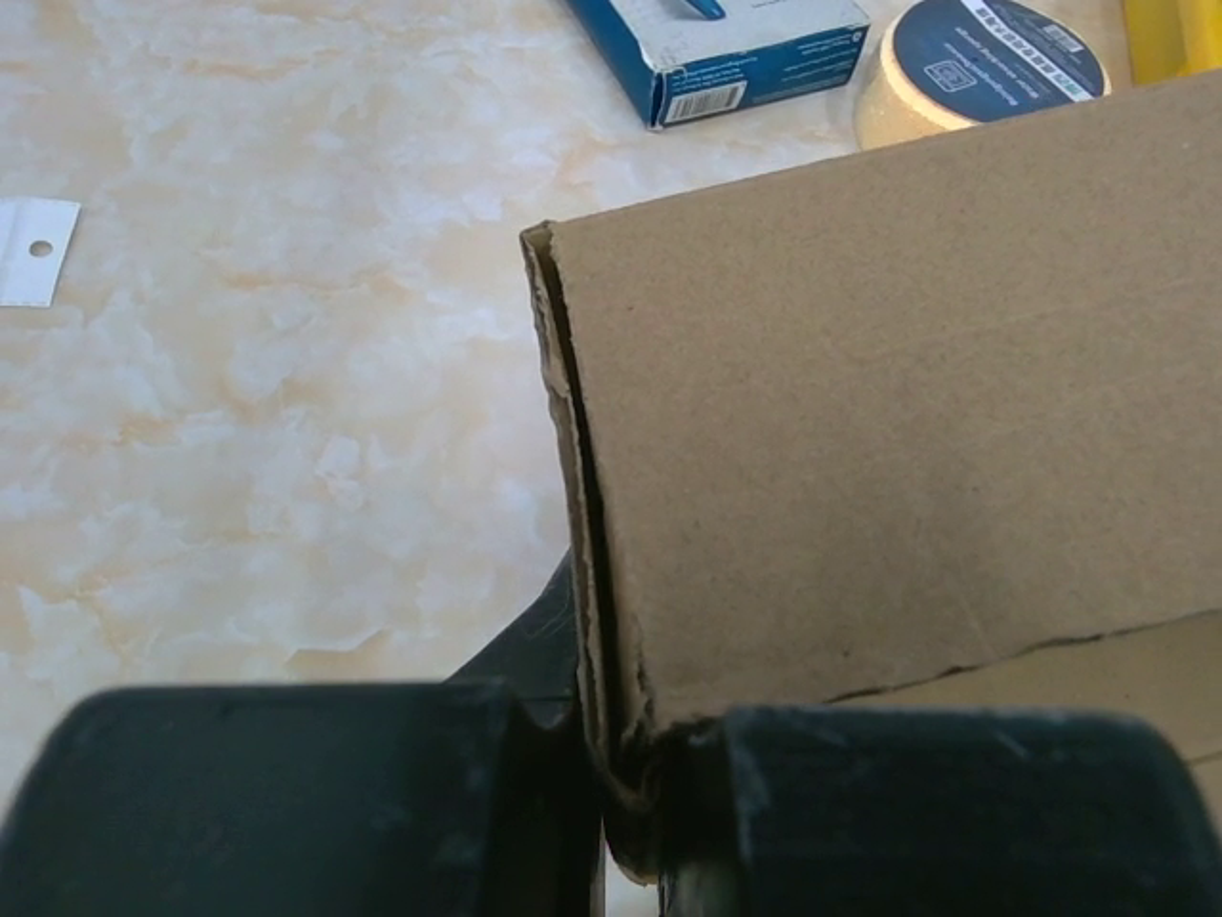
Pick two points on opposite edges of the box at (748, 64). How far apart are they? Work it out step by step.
Physical size ≈ 12.0 cm
Opposite edges: (610, 64), (854, 64)
Size in the image = 854 − 610 = 244 px
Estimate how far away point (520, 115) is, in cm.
35.1
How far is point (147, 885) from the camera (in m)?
0.03
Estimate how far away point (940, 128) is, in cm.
31.5
